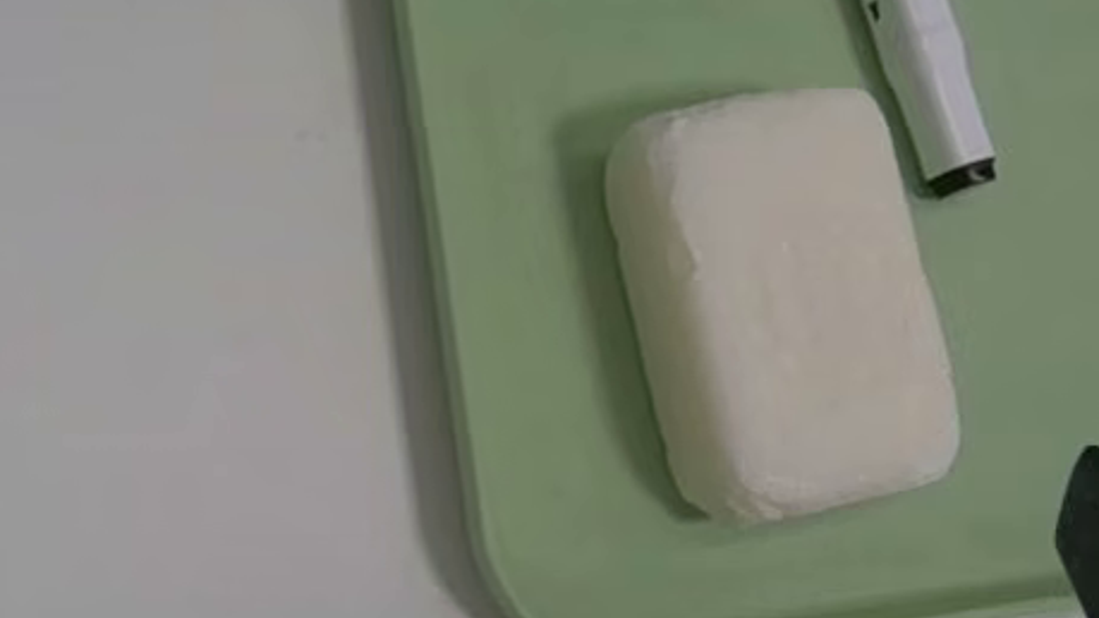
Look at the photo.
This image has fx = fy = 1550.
the soap bar at (x=786, y=317) - width:
6 cm
sensor-to-soap bar at (x=786, y=317) distance:
31 cm
